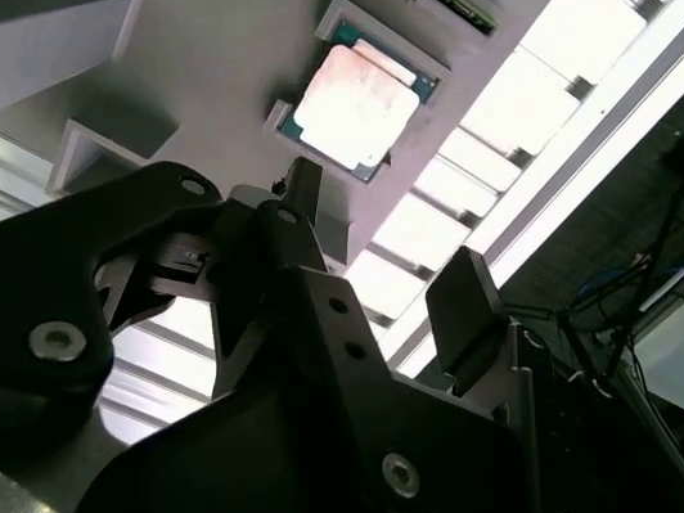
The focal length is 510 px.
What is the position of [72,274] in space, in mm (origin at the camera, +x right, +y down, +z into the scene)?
(-41, 3, 77)

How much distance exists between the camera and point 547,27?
0.21 metres

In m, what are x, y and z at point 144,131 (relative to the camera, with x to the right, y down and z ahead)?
(-0.085, -0.054, 0.221)

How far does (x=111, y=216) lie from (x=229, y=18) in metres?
0.15

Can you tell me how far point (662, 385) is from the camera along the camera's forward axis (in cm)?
126.2

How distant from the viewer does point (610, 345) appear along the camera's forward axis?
129.6cm

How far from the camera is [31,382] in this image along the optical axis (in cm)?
6.1

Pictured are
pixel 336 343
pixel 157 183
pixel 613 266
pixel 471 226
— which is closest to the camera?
pixel 336 343

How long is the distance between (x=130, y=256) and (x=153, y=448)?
40 mm

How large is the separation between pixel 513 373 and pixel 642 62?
186 millimetres

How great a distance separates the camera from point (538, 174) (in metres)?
0.25

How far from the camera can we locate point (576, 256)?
122.6 centimetres

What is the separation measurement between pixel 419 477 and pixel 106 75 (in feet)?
0.73

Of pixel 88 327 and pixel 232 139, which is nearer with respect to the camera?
pixel 88 327

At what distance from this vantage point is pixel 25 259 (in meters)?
0.08

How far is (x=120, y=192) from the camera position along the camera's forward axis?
99 mm

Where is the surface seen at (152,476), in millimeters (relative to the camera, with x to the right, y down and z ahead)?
(-22, 26, 59)

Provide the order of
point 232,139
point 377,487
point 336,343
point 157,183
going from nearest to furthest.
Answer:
point 377,487 → point 336,343 → point 157,183 → point 232,139

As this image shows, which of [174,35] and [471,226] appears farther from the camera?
[471,226]

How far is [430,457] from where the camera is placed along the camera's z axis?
0.07 meters

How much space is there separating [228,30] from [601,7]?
0.509 ft

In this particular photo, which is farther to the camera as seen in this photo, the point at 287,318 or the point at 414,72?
the point at 414,72

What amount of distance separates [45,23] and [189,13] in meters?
0.07
